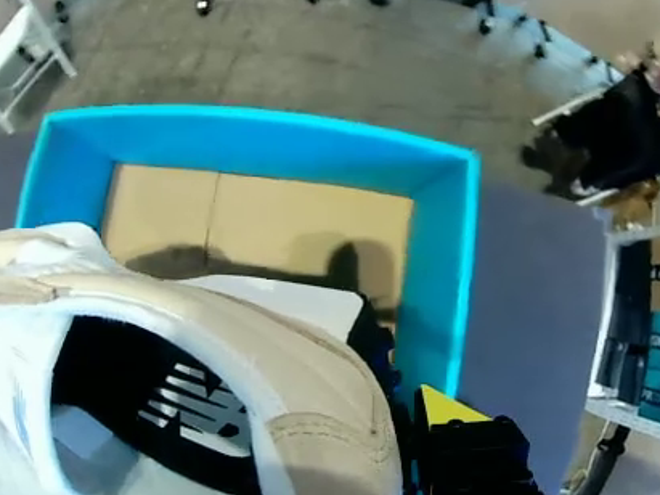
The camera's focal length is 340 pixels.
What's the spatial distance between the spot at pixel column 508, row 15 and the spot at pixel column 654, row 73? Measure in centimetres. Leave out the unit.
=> 92.3
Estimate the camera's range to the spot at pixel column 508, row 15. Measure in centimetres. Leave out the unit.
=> 130.5
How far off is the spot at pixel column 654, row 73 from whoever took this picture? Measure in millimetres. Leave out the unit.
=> 649
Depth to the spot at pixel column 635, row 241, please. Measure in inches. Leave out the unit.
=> 37.6
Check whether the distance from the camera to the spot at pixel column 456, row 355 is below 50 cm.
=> Yes
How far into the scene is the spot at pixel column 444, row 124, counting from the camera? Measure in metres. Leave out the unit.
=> 1.224
